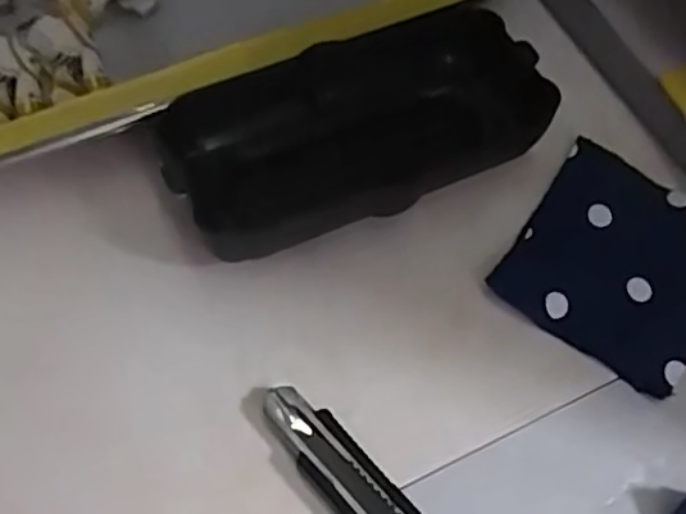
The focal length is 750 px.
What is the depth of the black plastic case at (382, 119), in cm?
22.6
